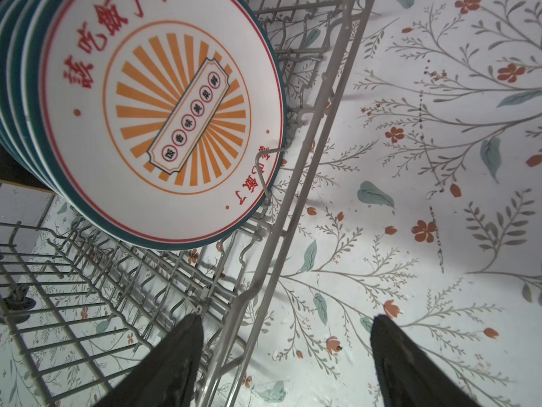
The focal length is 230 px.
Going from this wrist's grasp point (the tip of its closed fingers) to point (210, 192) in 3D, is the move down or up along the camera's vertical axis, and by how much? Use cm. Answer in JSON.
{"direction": "up", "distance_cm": 5.7}

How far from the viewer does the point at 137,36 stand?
140mm

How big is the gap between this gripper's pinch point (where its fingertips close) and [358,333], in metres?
0.111

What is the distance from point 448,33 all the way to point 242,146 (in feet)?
0.684

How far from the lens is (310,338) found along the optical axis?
191 millimetres

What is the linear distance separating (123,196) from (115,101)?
0.172 ft

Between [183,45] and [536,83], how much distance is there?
25.7 centimetres

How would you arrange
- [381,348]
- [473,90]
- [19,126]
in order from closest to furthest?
[381,348] < [19,126] < [473,90]

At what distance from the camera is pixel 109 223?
14.3 cm

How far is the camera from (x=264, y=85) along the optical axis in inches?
8.40

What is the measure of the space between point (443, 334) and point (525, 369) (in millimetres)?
42

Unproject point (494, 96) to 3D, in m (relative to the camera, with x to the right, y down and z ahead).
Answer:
(0.174, -0.078, 0.162)

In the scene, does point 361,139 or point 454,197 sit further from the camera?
point 361,139

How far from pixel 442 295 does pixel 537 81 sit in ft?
0.537

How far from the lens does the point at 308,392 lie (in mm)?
183

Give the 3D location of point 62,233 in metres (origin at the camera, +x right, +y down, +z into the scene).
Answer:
(-0.367, 0.049, 0.433)

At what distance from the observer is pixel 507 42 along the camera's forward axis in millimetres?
165

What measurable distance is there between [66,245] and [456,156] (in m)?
0.558

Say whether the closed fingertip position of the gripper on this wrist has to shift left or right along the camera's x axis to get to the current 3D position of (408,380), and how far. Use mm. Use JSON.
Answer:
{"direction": "right", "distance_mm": 35}

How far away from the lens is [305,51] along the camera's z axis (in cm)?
25.5

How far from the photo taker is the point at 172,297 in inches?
10.74

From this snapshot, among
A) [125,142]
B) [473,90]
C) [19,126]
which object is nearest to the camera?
[19,126]

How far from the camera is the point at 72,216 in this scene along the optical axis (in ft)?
1.406

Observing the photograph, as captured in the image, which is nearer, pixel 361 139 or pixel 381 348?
pixel 381 348

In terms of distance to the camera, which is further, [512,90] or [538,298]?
[512,90]

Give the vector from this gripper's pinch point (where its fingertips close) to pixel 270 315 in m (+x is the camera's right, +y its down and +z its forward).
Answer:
(-0.006, 0.048, 0.117)

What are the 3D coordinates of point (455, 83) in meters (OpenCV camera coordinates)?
(0.156, -0.094, 0.177)
